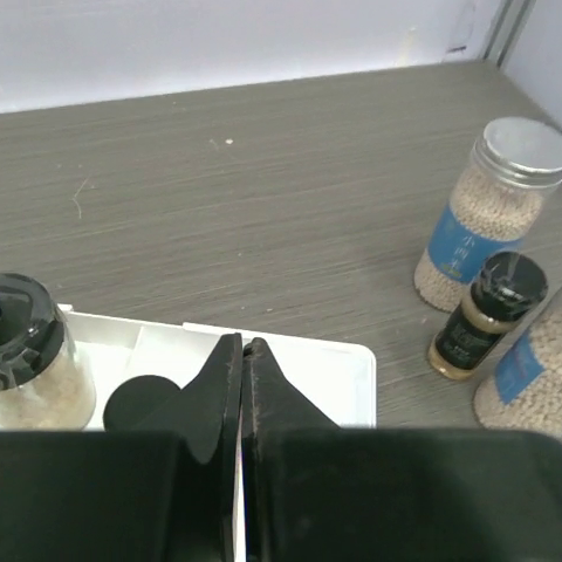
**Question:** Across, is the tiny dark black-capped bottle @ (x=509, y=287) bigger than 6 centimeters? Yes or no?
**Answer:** No.

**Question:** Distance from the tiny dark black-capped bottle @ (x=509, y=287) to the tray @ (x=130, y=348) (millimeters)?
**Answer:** About 263 millimeters.

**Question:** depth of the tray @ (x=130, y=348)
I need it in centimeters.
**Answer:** About 38.2 centimeters.

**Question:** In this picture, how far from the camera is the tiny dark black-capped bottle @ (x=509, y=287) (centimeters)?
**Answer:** About 30.3 centimeters.

